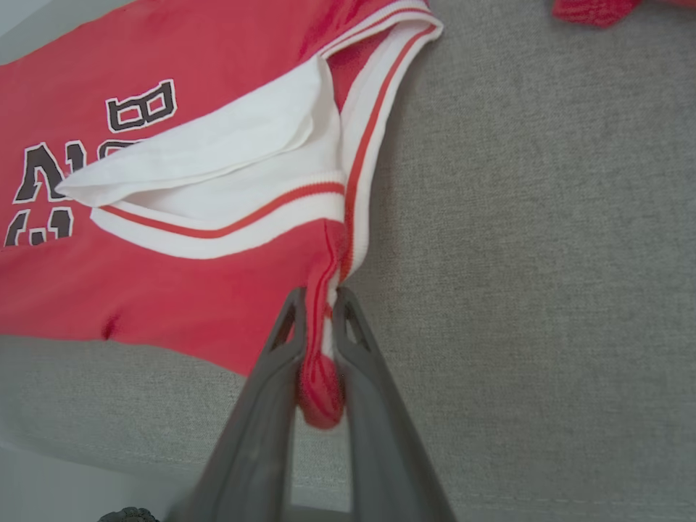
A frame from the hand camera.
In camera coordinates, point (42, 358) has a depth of 8.6 inches.
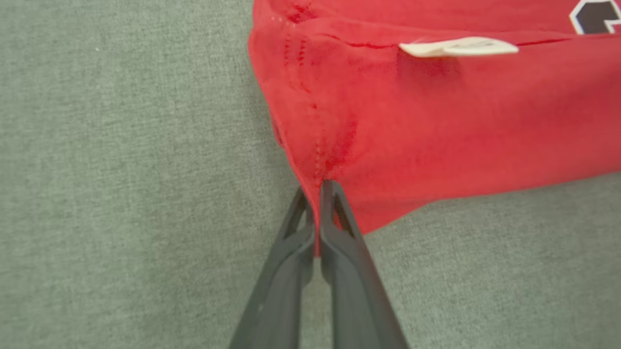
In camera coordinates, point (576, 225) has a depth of 4.9 inches.
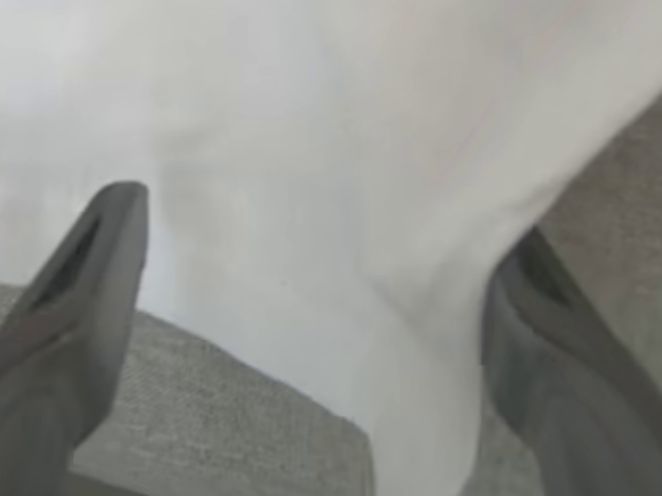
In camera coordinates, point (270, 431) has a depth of 5.5 inches.
